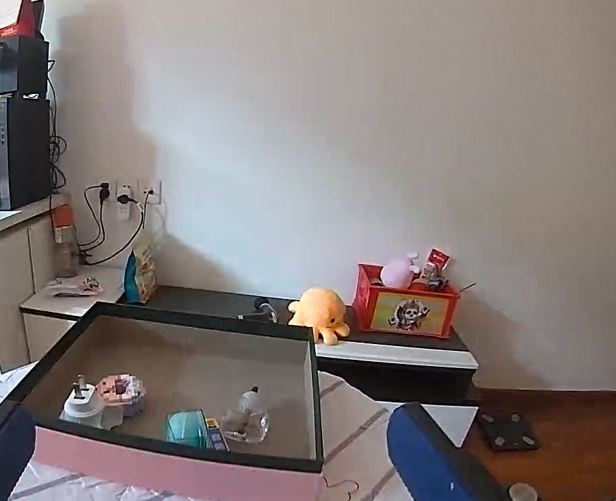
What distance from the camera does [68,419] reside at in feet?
0.98

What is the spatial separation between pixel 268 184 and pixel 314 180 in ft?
0.52

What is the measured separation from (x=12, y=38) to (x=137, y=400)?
4.213 feet

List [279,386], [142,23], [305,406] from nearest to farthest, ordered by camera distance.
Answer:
[305,406] < [279,386] < [142,23]

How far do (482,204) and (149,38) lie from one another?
134.8 cm

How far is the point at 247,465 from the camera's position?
0.29 meters

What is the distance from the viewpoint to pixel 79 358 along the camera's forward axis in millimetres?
425

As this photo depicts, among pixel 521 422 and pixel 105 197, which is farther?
pixel 521 422

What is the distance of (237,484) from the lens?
295 mm

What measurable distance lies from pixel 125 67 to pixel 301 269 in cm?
97.1

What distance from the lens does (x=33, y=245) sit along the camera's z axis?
1.17 metres

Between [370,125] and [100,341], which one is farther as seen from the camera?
[370,125]

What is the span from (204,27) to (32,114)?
66.3 centimetres

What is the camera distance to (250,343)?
515 mm

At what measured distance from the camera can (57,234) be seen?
1.30 meters

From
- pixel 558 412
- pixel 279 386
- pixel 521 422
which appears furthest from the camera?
pixel 558 412

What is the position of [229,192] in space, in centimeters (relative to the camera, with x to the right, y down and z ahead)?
(-27.0, -20.4, 144.9)

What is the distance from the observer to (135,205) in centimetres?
141.5

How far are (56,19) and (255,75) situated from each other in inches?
31.86

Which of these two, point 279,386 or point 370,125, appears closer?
point 279,386

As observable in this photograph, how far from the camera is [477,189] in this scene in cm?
150.8

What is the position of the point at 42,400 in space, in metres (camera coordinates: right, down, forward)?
(-0.255, 0.147, 0.334)

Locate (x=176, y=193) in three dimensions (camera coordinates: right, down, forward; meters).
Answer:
(-0.458, -0.206, 1.435)
